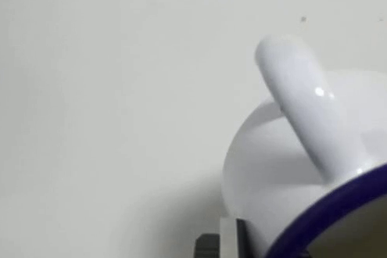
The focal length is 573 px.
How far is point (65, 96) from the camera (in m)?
0.27
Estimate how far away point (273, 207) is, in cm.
15.9
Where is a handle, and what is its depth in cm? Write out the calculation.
Position in the image: (311, 104)
Edge pixels: (286, 120), (333, 95)
Size in pixels = sqrt((333 - 286)^2 + (120 - 95)^2) = 53 px
Actual size: about 1.3 cm
Depth = focal length * actual size / size in pixels = 573 * 1.3 / 53 = 14.1 cm
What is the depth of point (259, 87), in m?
0.27
